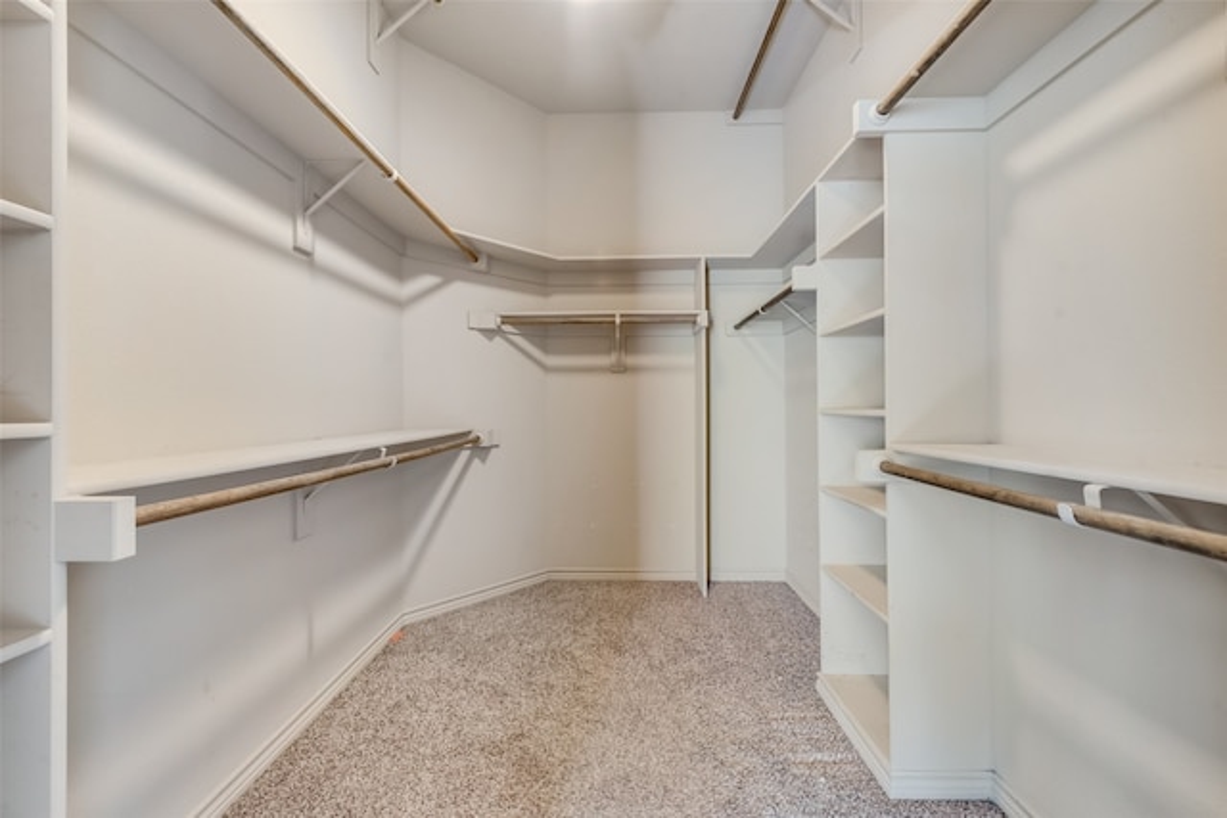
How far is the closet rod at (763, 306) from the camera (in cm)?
232.2
